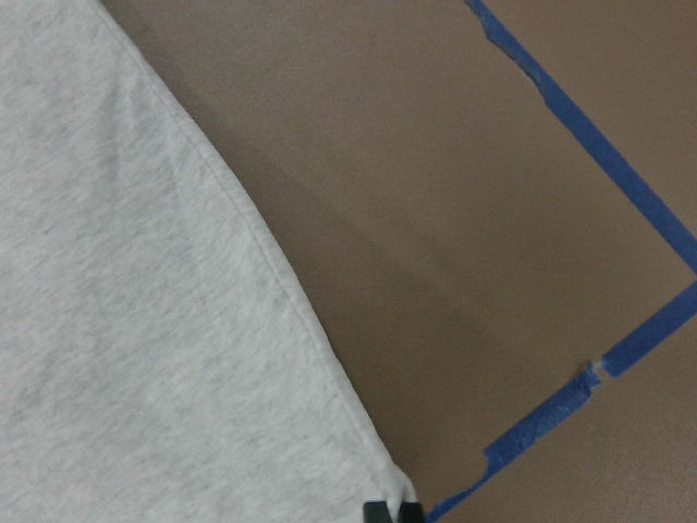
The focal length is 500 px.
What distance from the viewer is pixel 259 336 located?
207 mm

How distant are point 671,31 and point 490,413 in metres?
0.19

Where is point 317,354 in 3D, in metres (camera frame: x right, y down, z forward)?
(-0.013, 0.037, 0.195)

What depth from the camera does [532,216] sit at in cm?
21.4

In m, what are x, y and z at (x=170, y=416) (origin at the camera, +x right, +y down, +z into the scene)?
(-0.075, 0.065, 0.210)

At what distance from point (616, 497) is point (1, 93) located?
0.32 metres

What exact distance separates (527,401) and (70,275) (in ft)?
0.67

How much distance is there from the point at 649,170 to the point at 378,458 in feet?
0.54

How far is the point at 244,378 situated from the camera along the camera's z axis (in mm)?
207

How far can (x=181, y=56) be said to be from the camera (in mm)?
237

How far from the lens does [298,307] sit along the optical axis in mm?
201

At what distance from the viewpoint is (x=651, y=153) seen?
21.4cm

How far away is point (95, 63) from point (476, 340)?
21.5 cm

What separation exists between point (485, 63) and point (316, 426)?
172 millimetres

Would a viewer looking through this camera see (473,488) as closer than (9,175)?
Yes

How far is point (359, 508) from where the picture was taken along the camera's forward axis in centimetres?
18.1

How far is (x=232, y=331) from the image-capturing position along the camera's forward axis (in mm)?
211

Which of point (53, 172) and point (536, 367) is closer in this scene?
point (536, 367)

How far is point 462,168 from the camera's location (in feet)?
0.72

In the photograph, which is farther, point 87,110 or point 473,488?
point 87,110

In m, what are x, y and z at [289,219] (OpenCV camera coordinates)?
(-0.027, -0.018, 0.222)
